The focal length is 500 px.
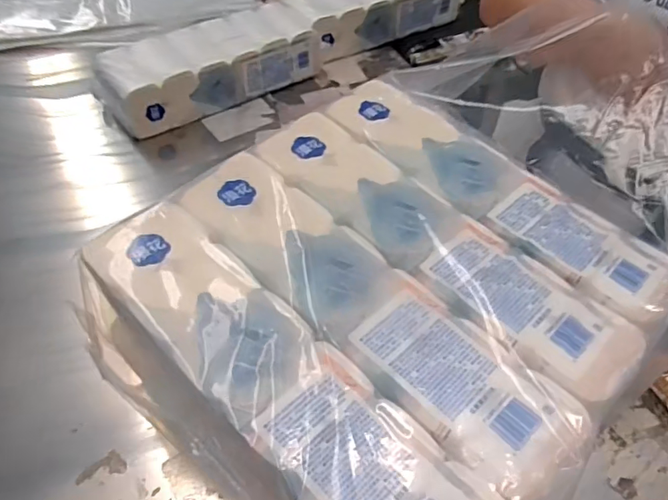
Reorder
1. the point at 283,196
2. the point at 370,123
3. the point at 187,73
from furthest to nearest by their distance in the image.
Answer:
the point at 187,73 > the point at 370,123 > the point at 283,196

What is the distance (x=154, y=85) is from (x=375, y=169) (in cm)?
52.6

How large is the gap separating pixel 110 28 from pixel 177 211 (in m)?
0.825

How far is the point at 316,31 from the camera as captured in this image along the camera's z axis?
99.7cm

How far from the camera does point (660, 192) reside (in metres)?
0.466

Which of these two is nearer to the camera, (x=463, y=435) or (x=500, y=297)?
(x=463, y=435)

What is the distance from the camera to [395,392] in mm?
340

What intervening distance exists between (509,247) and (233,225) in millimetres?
240

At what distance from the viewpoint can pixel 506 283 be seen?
40.5 cm

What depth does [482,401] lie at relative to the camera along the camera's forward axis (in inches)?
13.16

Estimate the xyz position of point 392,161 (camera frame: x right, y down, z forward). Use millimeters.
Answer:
(60, -83, 503)

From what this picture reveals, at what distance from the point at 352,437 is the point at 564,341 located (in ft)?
0.593

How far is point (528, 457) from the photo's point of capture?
0.309m

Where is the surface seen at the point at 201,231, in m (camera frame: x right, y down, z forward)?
(-0.110, -0.013, 0.436)

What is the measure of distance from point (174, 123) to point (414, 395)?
753 mm

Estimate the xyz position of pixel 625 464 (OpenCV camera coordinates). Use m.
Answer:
(0.355, 0.260, 0.553)

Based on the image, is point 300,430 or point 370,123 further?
point 370,123

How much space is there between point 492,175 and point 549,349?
19.3 cm

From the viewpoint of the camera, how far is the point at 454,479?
0.983ft

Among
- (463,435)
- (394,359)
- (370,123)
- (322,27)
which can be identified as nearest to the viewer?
(463,435)

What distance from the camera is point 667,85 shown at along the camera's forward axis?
1.631ft

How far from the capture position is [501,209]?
18.27 inches
